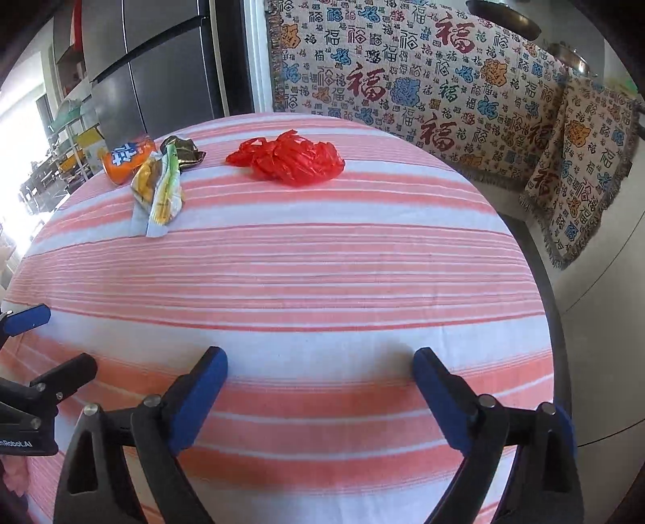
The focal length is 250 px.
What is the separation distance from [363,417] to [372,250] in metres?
0.097

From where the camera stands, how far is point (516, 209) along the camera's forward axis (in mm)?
681

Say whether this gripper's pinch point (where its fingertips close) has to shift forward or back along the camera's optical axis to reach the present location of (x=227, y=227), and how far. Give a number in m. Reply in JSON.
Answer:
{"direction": "forward", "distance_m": 0.035}

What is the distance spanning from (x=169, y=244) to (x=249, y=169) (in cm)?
10.9

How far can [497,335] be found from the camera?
112 millimetres

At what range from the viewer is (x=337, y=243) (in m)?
0.154

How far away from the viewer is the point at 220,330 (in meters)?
0.118

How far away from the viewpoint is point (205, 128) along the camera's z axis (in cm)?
32.2

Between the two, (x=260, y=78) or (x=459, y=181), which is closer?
(x=459, y=181)

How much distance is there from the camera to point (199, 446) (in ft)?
0.269

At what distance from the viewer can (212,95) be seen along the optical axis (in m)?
0.579

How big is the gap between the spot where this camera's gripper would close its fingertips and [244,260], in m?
0.067

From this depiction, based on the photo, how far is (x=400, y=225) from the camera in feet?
0.541

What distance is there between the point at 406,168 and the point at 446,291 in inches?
5.81

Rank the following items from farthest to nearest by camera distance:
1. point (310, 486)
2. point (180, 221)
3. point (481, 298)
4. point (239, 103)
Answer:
point (239, 103), point (180, 221), point (481, 298), point (310, 486)

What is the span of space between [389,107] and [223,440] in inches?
30.67

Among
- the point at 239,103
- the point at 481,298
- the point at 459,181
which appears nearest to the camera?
the point at 481,298

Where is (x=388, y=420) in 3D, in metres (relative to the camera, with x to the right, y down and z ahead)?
(0.030, 0.061, 0.091)

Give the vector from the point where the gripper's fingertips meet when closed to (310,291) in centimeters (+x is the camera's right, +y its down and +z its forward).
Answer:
(-0.5, -3.0, 0.3)

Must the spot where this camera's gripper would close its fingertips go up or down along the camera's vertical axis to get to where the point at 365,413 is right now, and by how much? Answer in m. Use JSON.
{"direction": "down", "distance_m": 0.022}

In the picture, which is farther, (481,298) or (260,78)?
(260,78)

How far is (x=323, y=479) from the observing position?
76 millimetres

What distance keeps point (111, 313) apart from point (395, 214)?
0.213 m

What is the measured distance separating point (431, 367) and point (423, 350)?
0.045ft

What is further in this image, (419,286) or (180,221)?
(180,221)

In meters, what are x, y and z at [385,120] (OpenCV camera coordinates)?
(0.202, -0.465, 0.604)

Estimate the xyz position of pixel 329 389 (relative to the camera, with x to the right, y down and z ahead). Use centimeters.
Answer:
(0.5, 4.9, 10.1)
